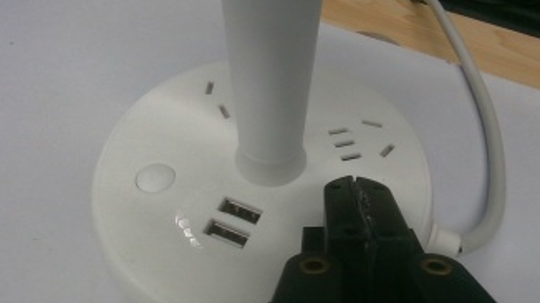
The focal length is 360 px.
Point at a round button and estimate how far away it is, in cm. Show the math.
Pixel: (156, 176)
Edges: (136, 178), (174, 178)
Apparent size = 174 - 136 = 38 px
Physical size ≈ 1.2 cm
Distance = focal length * physical size / apparent size = 360 * 1.2 / 38 = 11.4 cm
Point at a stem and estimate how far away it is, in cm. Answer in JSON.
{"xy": [269, 75], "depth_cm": 8.5}
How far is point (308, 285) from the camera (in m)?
0.07
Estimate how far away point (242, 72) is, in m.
0.09
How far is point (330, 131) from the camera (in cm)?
13.6
